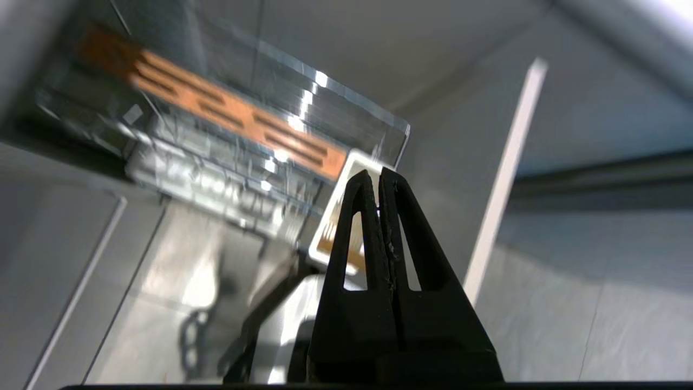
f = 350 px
The straight-line distance between the spot at (477, 170) and the strip at (238, 116) is 31.7cm.
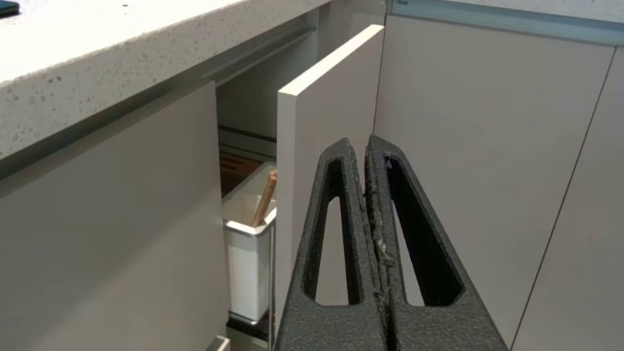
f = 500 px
The straight-line distance between the spot at (37, 201) and the spot at (46, 165) is 2.5cm.
